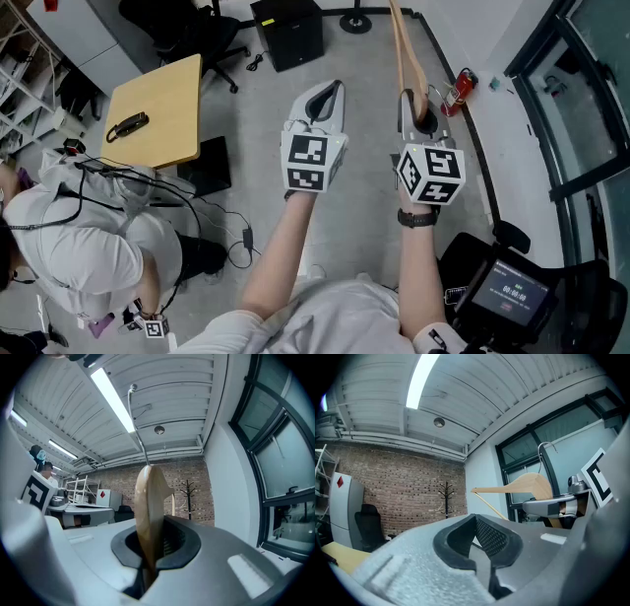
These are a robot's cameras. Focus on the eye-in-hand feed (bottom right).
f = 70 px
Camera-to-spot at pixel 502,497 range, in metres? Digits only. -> 1.34
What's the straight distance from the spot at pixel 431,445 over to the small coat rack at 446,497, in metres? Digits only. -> 1.21
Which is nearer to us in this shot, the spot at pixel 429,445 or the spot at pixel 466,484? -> spot at pixel 429,445
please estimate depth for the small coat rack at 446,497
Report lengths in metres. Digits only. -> 1.57
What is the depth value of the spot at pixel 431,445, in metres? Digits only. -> 1.47
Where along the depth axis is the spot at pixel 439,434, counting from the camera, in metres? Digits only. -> 1.62
